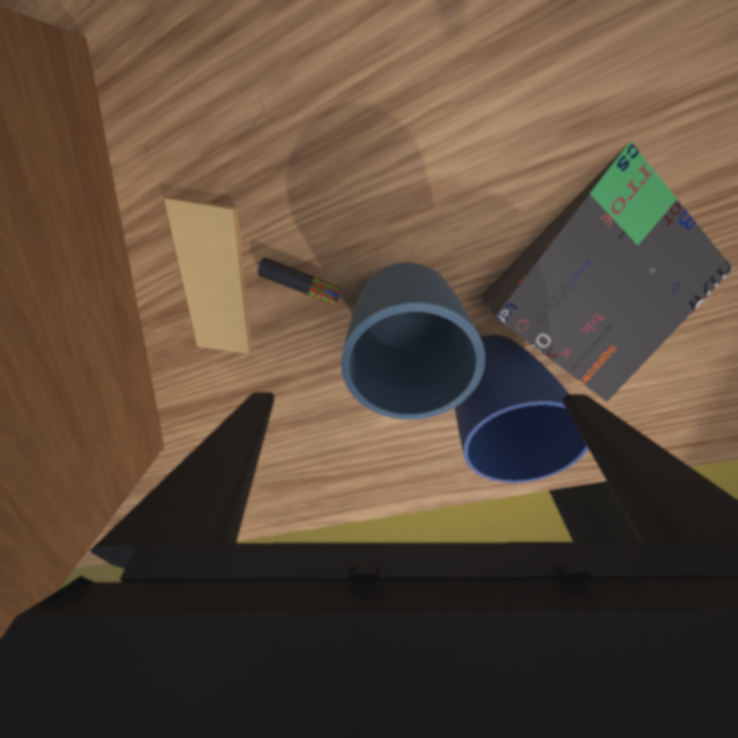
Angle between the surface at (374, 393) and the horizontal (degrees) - 89 degrees
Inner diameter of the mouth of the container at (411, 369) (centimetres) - 5.4 centimetres
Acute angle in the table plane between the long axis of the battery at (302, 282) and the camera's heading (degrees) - 72 degrees
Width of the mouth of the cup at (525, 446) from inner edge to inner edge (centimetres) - 5.3 centimetres
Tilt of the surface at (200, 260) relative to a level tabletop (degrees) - 0 degrees
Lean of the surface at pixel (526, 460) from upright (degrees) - 1 degree
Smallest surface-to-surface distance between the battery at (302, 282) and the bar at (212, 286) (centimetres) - 1.0 centimetres
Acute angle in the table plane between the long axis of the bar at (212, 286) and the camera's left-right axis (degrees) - 82 degrees
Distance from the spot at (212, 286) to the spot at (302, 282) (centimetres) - 5.2 centimetres
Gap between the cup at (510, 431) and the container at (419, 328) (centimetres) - 0.7 centimetres
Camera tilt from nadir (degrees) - 36 degrees
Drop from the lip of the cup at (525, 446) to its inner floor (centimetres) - 6.4 centimetres
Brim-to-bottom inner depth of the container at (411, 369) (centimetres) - 5.6 centimetres
